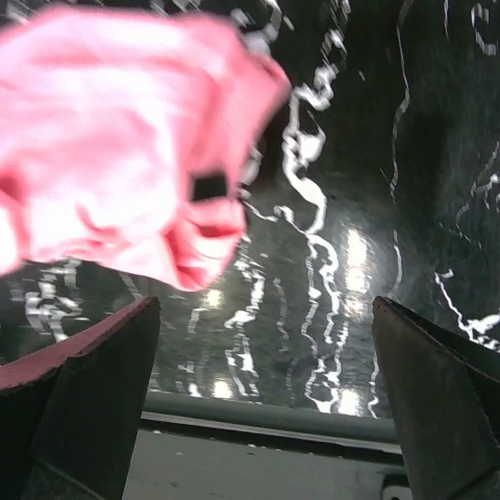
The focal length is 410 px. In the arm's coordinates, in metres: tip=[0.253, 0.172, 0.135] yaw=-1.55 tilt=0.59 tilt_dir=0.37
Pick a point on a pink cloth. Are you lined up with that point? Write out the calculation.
Pink cloth: at (77, 122)
Spot straight below the gripper: (307, 225)
Error right in the picture ≈ -0.145 m
Error up in the picture ≈ 0.065 m
Picture right, in the arm's axes = (cos(yaw), sin(yaw)) = (cos(-1.55), sin(-1.55)) = (0.021, -1.000)
Picture up, in the arm's axes = (-sin(yaw), cos(yaw)) = (1.000, 0.021)
Move = error right × picture right + error up × picture up = -0.145 × (0.021, -1.000) + 0.065 × (1.000, 0.021) = (0.062, 0.146) m
Target = tip + move = (0.253, 0.172) + (0.062, 0.146) = (0.315, 0.318) m
Length of the move = √(0.062² + 0.146²) = 0.159 m
Lined up (within 0.02 m)? 0.159 ≥ 0.02, so no
